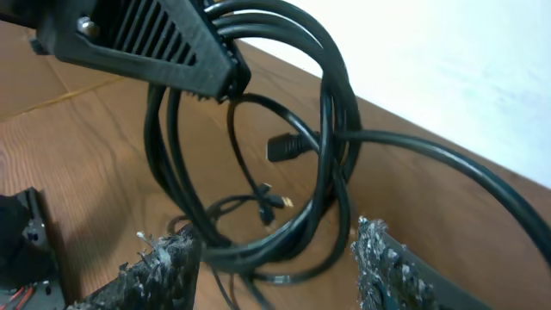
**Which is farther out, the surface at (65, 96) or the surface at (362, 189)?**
surface at (65, 96)

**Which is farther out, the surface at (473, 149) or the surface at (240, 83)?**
surface at (473, 149)

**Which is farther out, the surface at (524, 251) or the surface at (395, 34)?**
surface at (395, 34)

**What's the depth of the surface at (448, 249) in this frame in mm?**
443

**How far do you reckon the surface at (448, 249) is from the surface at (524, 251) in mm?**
115

